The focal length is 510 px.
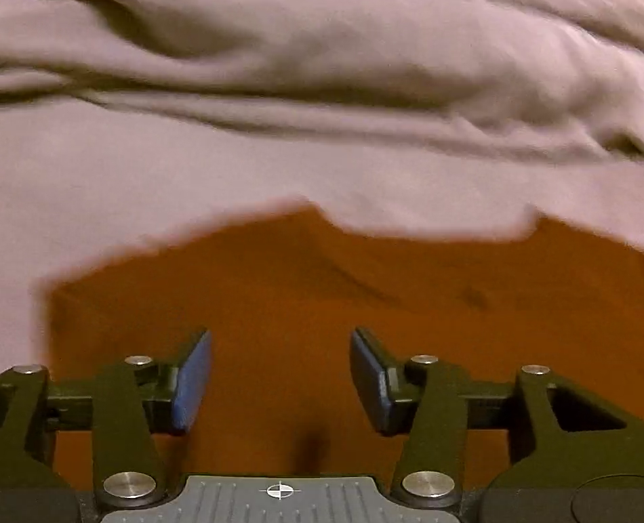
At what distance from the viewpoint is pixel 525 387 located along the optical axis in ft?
0.307

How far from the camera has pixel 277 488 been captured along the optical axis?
0.065 meters

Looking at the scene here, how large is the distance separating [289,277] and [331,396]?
2.98 inches

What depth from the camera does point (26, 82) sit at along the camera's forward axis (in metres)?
0.364

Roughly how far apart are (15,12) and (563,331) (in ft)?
1.675

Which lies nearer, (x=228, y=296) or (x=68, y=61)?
(x=228, y=296)

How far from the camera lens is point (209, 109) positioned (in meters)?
0.395

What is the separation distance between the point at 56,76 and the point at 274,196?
0.735ft

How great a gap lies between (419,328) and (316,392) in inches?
2.84

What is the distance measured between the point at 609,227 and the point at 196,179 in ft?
1.133

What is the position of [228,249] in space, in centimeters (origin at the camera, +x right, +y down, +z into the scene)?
(-5.3, -0.6, 28.3)

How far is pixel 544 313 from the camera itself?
29.6 cm

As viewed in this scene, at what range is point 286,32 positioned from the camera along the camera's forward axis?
1.253 feet

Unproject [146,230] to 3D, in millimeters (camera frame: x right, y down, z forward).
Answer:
(-108, -18, 302)

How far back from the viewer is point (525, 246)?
1.111 feet

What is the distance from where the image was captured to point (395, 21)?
401 millimetres

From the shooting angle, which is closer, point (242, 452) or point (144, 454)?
point (144, 454)

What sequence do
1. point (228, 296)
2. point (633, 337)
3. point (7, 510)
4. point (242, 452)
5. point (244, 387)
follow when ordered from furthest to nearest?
point (633, 337) → point (228, 296) → point (244, 387) → point (242, 452) → point (7, 510)

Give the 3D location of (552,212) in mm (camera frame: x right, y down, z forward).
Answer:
(193, -37, 394)

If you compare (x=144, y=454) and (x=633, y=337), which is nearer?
(x=144, y=454)

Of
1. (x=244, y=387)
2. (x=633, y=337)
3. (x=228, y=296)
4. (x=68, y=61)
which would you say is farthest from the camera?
(x=68, y=61)

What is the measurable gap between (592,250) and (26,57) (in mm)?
487

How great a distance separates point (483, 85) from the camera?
42.2cm
